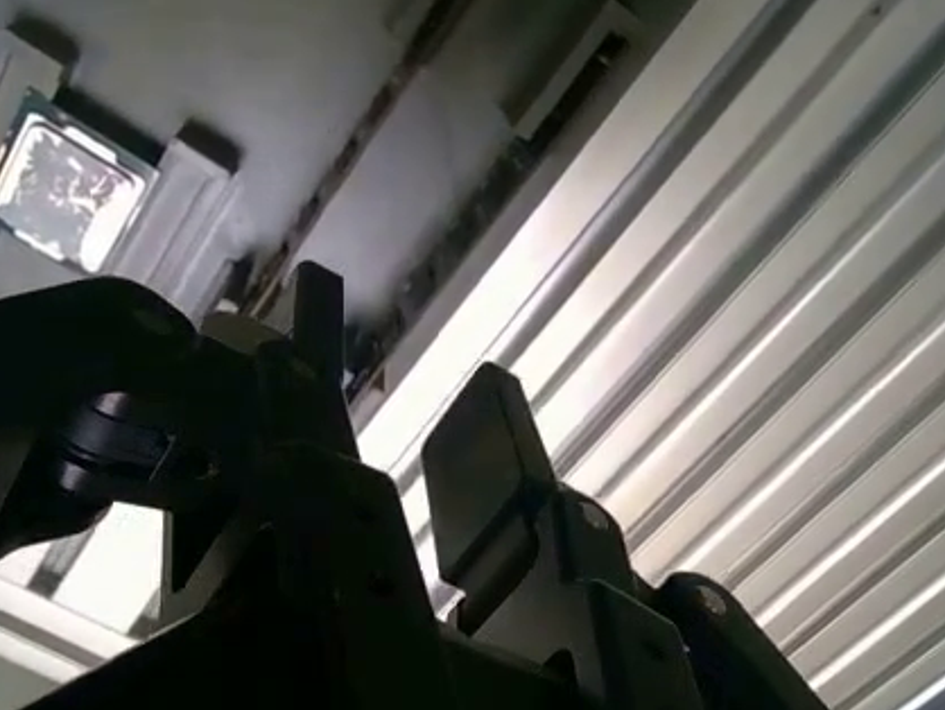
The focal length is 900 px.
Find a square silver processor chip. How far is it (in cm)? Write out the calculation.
Position in the image: (66, 191)
Endpoints: (2, 157), (127, 225)
Size in pixels = √((127 − 2)² + (225 − 157)²) = 142 px
Real size ≈ 3.5 cm
Depth = focal length × real size ÷ size in pixels = 900 × 3.5 ÷ 142 = 22.2 cm
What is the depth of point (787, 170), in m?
0.240
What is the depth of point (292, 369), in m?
0.114
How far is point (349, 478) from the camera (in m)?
0.095
